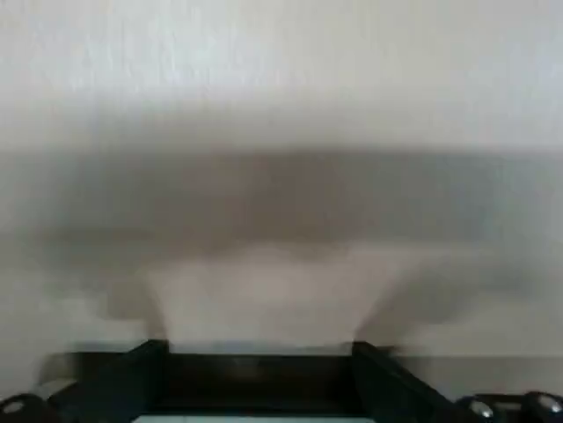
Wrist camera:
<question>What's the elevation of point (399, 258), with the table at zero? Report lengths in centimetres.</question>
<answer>It's 0.0 centimetres up.</answer>
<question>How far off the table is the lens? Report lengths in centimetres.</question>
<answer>The camera is at 11.3 centimetres.</answer>
